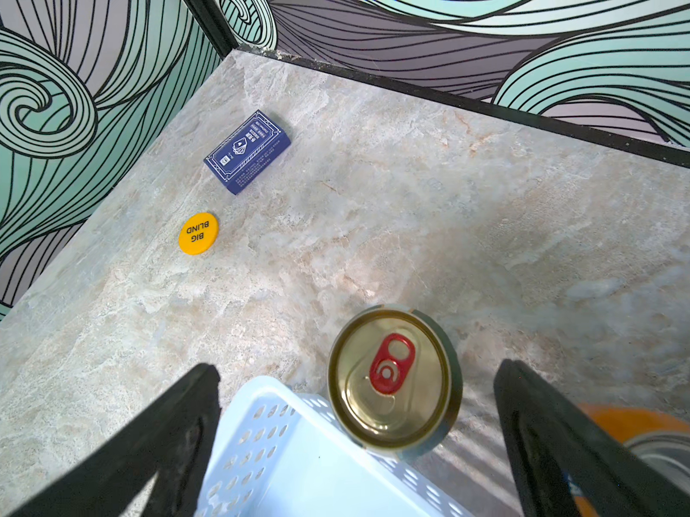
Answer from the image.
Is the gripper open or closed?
The gripper is open.
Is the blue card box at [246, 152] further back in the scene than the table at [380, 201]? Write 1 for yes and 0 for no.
1
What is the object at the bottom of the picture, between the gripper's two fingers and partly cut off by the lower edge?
A light blue plastic basket
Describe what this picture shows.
A gripper's two black fingers reach over a marble-patterned surface holding drink cans, a light blue plastic basket, a yellow disc and a small dark blue box, with wavy patterned panels behind.
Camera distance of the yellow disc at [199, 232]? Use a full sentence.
The distance from the camera to the yellow disc at [199, 232] is 0.35 m.
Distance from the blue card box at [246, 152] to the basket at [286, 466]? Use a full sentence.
The direct distance between the basket at [286, 466] and the blue card box at [246, 152] works out to 0.31 m.
